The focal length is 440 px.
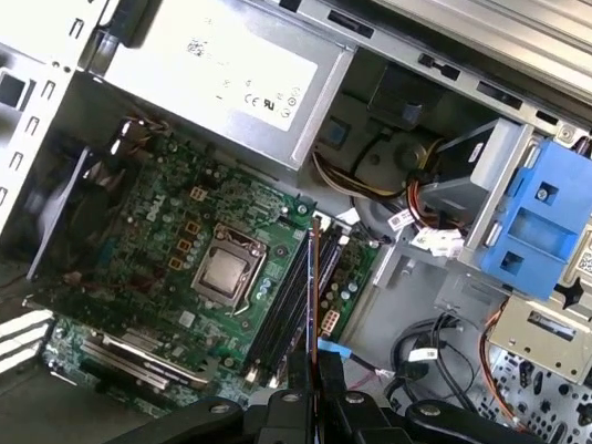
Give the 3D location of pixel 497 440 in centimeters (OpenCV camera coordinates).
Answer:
(4.4, 4.7, 9.4)

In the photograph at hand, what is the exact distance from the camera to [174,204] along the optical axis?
39.2 cm

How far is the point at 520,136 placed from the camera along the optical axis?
0.25 metres

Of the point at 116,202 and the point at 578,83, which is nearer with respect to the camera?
the point at 578,83

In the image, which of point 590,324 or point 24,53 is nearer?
point 590,324

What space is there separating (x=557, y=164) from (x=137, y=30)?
251mm

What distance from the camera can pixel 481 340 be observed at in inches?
14.30

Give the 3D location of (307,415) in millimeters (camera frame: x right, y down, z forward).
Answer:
(3, 48, 107)

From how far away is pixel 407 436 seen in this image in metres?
0.10

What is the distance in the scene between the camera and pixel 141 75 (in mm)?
256

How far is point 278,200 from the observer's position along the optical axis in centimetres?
40.0

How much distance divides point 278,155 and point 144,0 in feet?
0.39

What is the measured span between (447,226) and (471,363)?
0.14 m

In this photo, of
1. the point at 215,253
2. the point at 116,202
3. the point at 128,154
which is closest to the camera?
the point at 116,202

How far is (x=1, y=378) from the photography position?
1.146ft

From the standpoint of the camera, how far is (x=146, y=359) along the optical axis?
33.6 centimetres

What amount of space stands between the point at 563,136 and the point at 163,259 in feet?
1.05
